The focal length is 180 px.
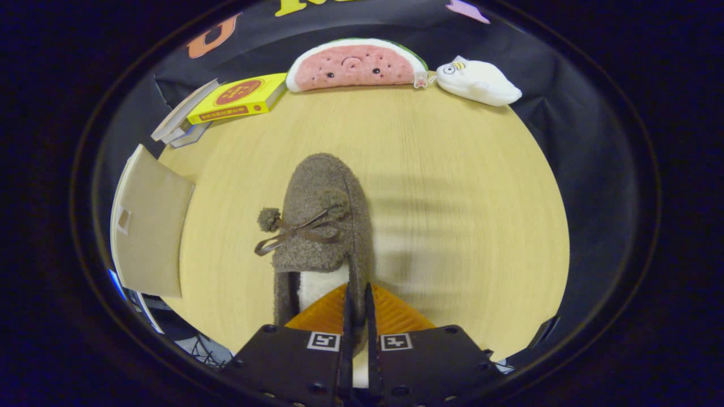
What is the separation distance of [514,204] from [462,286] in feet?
0.513

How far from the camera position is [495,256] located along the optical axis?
0.546 ft

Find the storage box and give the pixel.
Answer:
[150,226]

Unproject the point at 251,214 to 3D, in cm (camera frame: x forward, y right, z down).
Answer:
(20.0, -14.9, 1.2)

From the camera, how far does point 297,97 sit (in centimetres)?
31.5

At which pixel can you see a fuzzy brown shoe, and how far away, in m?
(319, 226), 0.131 m

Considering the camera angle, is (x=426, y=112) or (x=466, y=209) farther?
(x=426, y=112)

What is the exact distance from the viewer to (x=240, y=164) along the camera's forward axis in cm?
24.1

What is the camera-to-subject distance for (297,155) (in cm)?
24.1

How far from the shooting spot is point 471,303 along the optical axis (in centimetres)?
14.3

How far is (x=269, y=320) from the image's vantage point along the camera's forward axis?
0.141m

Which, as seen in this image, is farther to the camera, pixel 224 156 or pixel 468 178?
pixel 224 156

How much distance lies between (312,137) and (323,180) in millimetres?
142

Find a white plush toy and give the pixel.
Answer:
(478,81)

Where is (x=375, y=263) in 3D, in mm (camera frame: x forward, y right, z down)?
(170, 8, 64)

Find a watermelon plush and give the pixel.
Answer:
(354,65)

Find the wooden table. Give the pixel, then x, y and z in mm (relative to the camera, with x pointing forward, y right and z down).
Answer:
(452,198), at (203, 102, -12)

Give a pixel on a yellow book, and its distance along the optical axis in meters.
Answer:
[238,98], 0.260 meters

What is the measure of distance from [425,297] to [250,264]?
7.76 inches

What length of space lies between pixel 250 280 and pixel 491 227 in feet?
0.972

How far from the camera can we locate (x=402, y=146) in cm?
24.3

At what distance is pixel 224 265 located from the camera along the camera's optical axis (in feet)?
0.553

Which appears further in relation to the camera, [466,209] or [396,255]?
[466,209]
